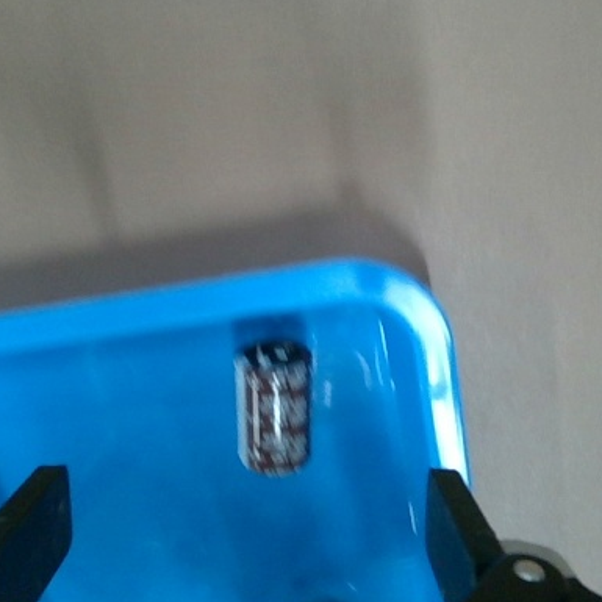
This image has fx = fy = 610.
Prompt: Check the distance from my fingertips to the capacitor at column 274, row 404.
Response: The capacitor at column 274, row 404 is 67 mm away.

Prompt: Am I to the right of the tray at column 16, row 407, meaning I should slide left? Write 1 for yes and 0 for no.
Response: 1

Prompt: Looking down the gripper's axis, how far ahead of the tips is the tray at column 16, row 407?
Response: 110 mm.

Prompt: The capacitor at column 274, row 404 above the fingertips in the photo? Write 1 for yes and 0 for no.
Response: 1.

